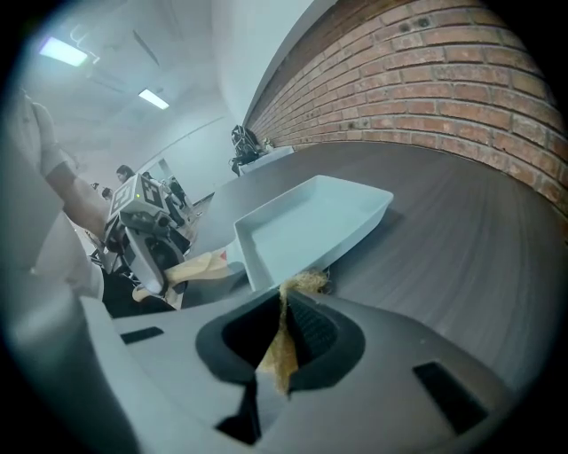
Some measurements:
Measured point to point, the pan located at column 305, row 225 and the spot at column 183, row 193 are 483 cm apart.
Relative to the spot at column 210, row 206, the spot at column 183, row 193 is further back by 318 cm.
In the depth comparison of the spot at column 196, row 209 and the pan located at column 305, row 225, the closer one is the pan located at column 305, row 225.
